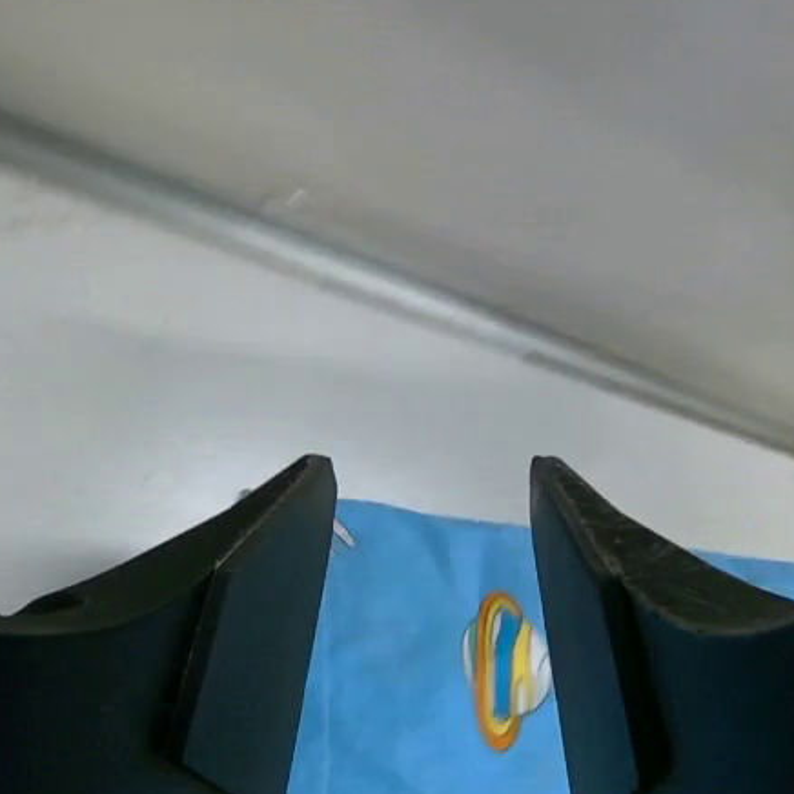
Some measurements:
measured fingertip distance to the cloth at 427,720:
0.373 m
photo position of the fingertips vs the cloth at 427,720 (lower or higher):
higher
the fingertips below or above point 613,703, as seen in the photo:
above
